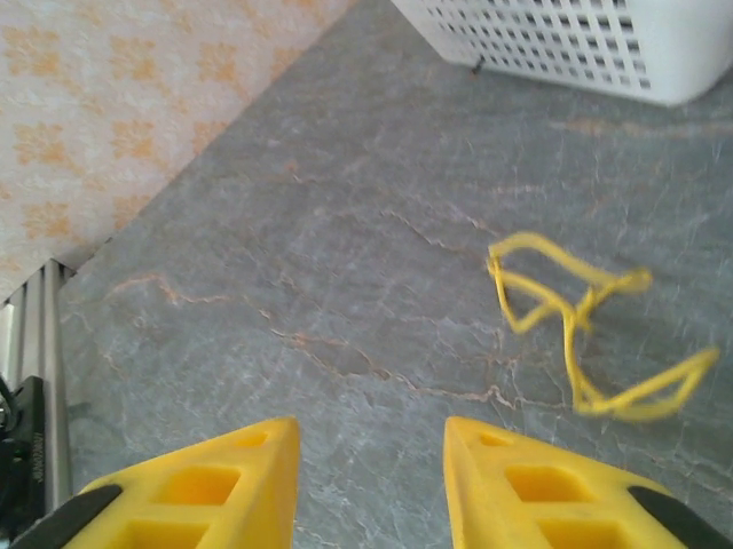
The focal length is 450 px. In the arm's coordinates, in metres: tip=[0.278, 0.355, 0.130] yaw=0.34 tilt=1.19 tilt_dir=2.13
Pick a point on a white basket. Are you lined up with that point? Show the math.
White basket: at (662, 52)
Spot straight below the gripper: (512, 524)
Offset right in the picture ≈ 0.115 m
Offset up in the picture ≈ 0.166 m
Picture right, in the arm's axes = (cos(yaw), sin(yaw)) = (cos(0.34), sin(0.34)) = (0.943, 0.333)
Picture up, in the arm's axes = (-sin(yaw), cos(yaw)) = (-0.333, 0.943)
Move = offset right × picture right + offset up × picture up = 0.115 × (0.943, 0.333) + 0.166 × (-0.333, 0.943) = (0.053, 0.195) m
Goal = tip + move = (0.278, 0.355) + (0.053, 0.195) = (0.331, 0.550) m
Distance to move = √(0.053² + 0.195²) = 0.202 m
Lined up (within 0.02 m)? 0.202 ≥ 0.02, so no
